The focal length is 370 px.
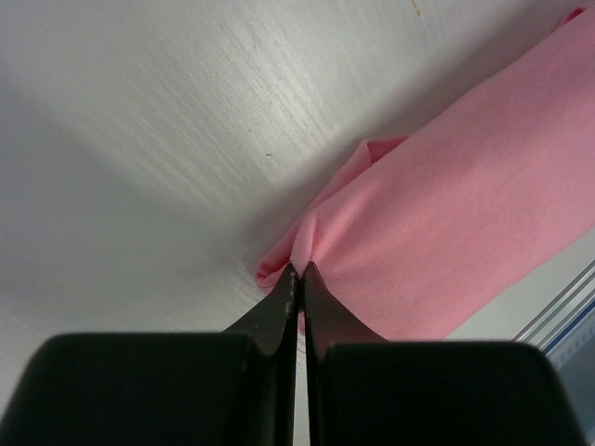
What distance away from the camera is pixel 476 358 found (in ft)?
0.108

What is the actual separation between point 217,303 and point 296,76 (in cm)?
10.2

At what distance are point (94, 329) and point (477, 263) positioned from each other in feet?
0.542

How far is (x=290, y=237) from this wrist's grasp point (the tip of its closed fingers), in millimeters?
19

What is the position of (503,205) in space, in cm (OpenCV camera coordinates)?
(8.8, -0.8, 15.9)

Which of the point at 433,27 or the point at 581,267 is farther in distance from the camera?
the point at 581,267

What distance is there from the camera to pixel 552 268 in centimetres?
30.5

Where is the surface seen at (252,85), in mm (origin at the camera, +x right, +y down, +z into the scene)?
(-18, -50, 131)

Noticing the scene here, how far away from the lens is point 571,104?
0.153 metres

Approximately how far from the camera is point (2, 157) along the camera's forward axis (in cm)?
10.6

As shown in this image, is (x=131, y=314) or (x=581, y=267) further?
(x=581, y=267)

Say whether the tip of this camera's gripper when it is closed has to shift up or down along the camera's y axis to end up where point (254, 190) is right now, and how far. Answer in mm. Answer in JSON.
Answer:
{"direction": "up", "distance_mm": 33}

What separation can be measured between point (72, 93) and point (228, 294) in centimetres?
9.7

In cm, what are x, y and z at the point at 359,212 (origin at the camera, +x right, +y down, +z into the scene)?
(2.3, -0.5, 14.9)

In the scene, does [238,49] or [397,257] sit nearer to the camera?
[238,49]

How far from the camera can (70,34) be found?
10.2cm

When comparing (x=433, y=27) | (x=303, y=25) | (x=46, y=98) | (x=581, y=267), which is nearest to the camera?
(x=46, y=98)

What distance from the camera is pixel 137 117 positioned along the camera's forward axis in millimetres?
118

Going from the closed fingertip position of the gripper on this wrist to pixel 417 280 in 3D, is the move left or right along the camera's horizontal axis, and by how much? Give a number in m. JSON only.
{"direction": "right", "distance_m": 0.052}

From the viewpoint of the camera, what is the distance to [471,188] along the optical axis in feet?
0.500

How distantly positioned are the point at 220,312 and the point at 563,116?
0.566 feet

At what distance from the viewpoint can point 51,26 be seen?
0.099 meters

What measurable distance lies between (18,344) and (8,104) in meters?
0.086

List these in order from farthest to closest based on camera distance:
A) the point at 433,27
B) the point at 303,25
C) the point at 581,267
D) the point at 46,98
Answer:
the point at 581,267, the point at 433,27, the point at 303,25, the point at 46,98

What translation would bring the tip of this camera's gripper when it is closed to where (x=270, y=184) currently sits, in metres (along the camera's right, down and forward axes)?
(-0.012, -0.035, 0.002)

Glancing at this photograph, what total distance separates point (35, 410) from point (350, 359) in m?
0.027

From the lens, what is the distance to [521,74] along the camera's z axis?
0.512 ft
